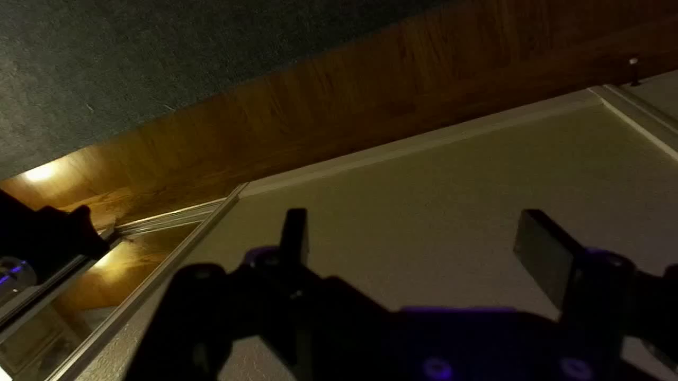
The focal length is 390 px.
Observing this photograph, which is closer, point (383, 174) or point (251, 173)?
point (383, 174)

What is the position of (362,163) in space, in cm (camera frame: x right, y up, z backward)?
(7.0, 9.3, -126.8)

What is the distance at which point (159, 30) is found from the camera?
1.20 meters

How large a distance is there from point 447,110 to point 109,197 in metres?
1.51

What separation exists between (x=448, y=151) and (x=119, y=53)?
43.19 inches

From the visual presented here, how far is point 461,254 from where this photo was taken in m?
0.71

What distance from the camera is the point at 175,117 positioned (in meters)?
1.47

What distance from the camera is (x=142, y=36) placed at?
1223 mm

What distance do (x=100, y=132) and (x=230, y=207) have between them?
22.96 inches

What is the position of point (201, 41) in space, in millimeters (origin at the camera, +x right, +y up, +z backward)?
(-428, 464, -1192)

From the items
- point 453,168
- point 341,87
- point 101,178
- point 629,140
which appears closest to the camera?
point 629,140

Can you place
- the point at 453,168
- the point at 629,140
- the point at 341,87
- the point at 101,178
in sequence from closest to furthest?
the point at 629,140, the point at 453,168, the point at 341,87, the point at 101,178

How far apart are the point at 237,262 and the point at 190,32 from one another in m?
0.72

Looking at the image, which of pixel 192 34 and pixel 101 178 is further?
pixel 101 178

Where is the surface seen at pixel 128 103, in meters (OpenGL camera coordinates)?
(-0.753, 0.313, -1.376)

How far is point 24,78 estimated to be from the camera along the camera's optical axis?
138.6 centimetres

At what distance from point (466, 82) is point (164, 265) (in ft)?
3.42

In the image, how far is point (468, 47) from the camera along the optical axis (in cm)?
111.6

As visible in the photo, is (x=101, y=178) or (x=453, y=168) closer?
(x=453, y=168)

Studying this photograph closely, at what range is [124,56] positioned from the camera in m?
1.27

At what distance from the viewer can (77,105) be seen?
1.42 meters

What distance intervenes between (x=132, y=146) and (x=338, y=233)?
3.613 feet

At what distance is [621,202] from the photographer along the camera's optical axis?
0.68 m
